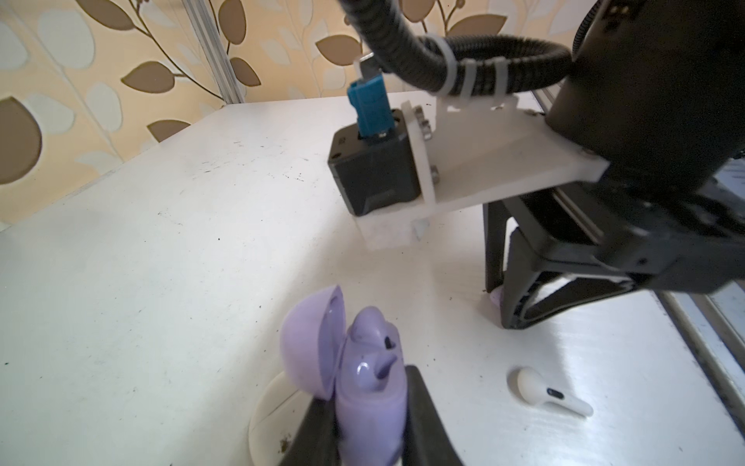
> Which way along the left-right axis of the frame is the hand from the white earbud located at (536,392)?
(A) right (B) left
(B) left
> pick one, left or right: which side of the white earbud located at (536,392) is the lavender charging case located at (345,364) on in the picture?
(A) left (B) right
(A) left
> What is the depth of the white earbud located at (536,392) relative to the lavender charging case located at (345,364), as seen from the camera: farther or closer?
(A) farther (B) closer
(A) farther
